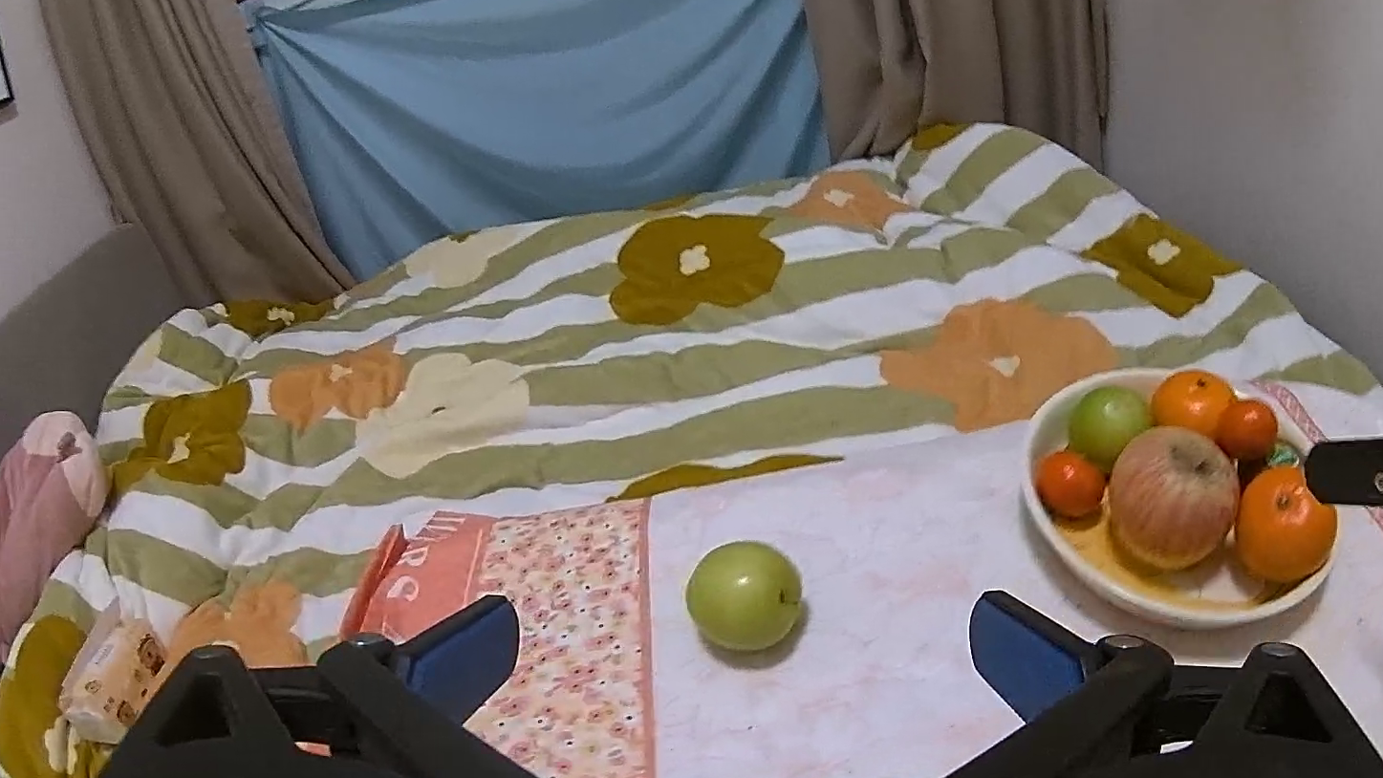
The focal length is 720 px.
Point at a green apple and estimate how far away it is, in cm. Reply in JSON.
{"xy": [743, 588], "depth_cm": 33.2}
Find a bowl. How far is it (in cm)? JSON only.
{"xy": [1215, 593], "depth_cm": 31.4}
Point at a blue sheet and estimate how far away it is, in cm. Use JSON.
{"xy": [625, 71], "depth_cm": 136.8}
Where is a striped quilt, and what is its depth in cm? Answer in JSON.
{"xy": [918, 294], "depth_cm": 89.8}
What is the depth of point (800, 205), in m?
1.200
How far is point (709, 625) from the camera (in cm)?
33.4
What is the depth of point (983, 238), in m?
0.944
